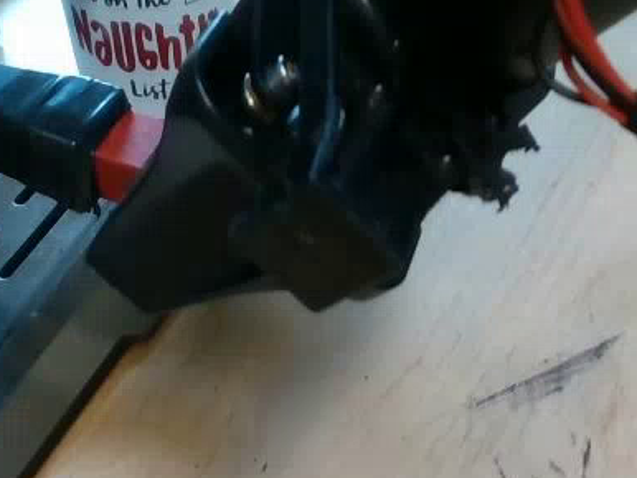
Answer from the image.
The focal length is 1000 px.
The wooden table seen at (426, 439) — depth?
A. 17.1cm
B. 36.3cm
B. 36.3cm
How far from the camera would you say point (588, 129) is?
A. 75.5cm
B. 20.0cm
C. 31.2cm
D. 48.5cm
D. 48.5cm
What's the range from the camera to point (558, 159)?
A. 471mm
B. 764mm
A. 471mm
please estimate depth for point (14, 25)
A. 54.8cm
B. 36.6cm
A. 54.8cm
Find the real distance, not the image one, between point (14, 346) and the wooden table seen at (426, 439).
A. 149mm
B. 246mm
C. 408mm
A. 149mm
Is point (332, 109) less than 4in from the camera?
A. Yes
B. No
B. No
